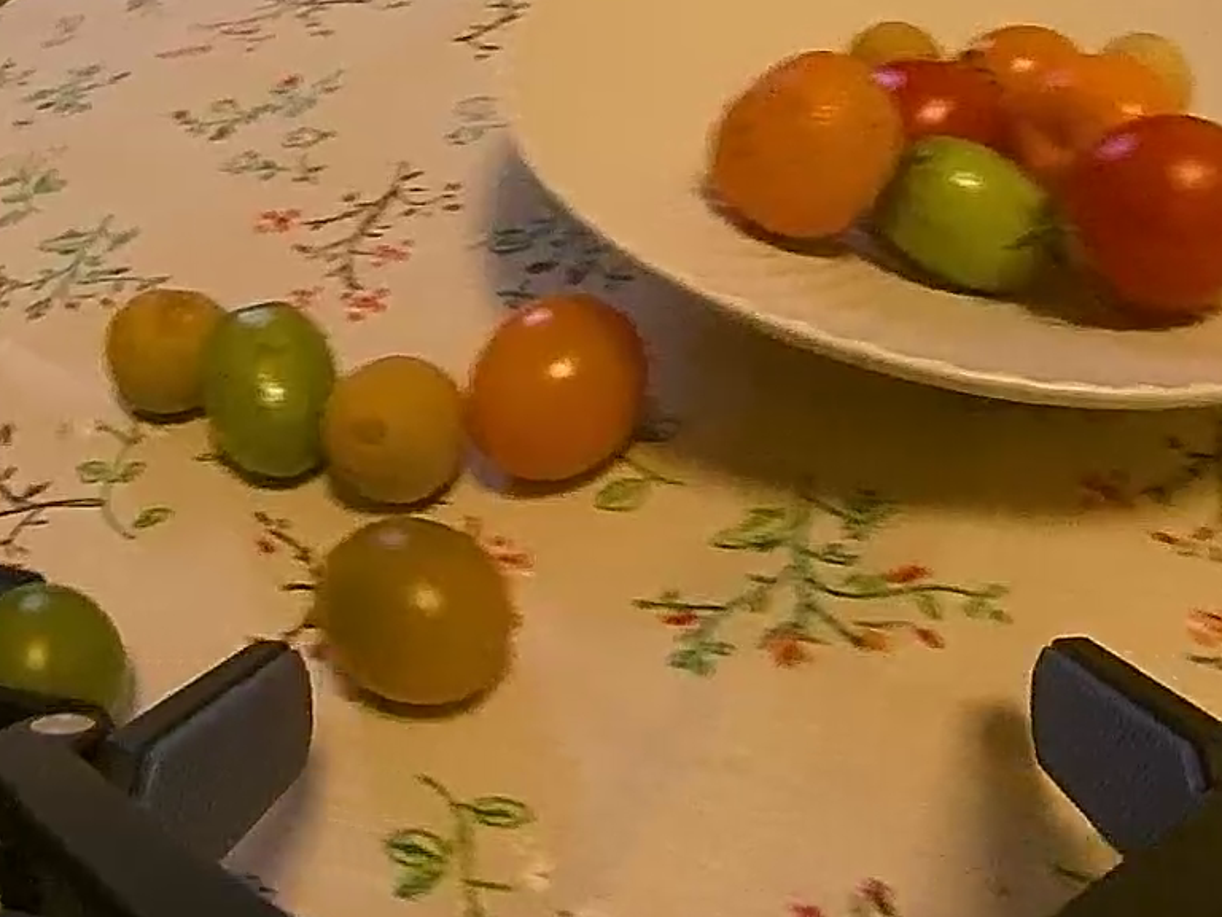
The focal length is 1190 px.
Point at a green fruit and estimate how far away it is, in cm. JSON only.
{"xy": [966, 218], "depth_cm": 21.1}
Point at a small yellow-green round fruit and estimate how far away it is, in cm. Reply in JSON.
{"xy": [392, 419], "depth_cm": 19.9}
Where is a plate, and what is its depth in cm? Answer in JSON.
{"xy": [657, 24], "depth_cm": 27.3}
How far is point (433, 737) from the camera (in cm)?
17.1
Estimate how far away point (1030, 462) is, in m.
0.203
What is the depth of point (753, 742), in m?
0.165
